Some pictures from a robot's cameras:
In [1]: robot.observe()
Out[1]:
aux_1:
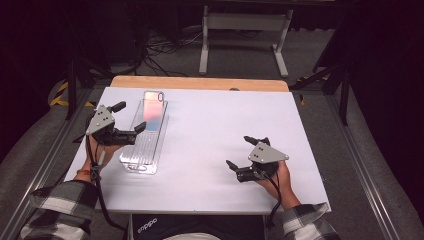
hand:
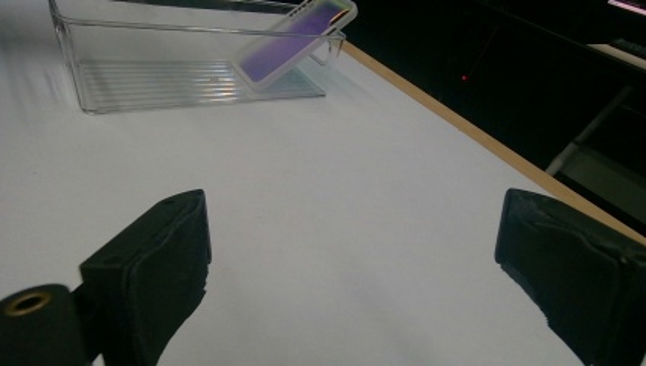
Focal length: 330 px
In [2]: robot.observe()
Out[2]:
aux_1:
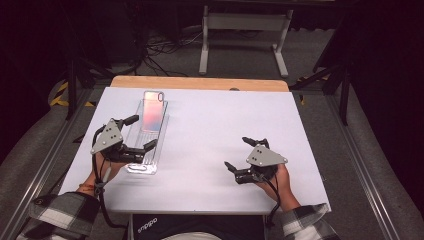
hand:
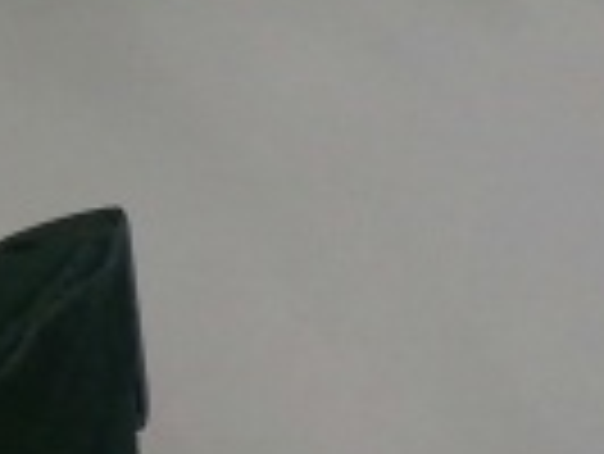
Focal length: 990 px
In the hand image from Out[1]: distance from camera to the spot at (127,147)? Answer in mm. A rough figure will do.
about 248 millimeters
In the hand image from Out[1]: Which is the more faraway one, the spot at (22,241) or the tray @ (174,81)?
the tray @ (174,81)
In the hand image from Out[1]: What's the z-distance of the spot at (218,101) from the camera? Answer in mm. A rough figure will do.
about 329 millimeters
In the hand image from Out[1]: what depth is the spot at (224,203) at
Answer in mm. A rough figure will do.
about 233 millimeters
